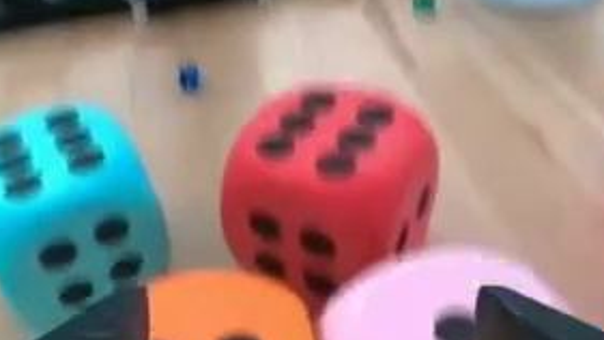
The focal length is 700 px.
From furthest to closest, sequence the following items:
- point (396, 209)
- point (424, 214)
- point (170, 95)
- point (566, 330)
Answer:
point (170, 95)
point (424, 214)
point (396, 209)
point (566, 330)

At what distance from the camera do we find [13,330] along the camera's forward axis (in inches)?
13.08

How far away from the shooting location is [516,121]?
0.439 m

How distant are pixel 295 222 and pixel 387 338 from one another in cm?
8.4

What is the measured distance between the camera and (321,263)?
298 mm

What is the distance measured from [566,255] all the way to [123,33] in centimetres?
37.9

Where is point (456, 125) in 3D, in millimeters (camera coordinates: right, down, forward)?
(94, -27, 439)

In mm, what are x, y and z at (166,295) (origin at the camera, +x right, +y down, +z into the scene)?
(-47, 44, 240)

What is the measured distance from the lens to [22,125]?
0.326m

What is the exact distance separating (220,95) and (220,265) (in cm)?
16.0

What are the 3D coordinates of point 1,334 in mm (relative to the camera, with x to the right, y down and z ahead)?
(-148, 81, 330)

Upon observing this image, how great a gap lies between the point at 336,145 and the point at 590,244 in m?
0.148

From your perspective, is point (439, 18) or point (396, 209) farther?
point (439, 18)

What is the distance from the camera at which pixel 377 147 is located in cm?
29.6

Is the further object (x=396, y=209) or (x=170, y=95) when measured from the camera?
(x=170, y=95)

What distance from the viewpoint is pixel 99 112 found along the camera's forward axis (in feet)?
1.083

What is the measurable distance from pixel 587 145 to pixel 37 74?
1.270 ft

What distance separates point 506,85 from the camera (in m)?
0.469

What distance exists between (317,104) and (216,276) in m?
0.109

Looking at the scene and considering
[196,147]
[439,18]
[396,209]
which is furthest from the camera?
[439,18]

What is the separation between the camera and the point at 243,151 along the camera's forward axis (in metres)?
0.303

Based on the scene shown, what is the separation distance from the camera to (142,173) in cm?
30.9
